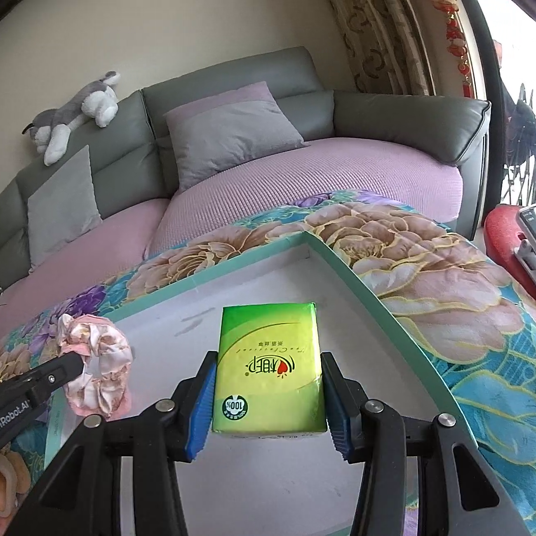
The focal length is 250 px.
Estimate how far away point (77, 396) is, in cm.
14.0
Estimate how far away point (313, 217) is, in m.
0.324
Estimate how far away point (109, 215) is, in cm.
81.0
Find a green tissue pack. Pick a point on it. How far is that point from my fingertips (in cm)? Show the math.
Where the fingertips would meet: at (268, 361), depth: about 12.9 cm
Green tissue pack: at (269, 391), depth: about 9.7 cm
Ahead = object depth - fingertip depth = 9.7 - 12.9 = -3.2 cm
Right of the fingertips: about 0.0 cm
Down from the fingertips: about 0.4 cm
Total distance = sqrt(ahead^2 + right^2 + down^2) = sqrt((-3.2)^2 + 0.0^2 + 0.4^2) = 3.2 cm
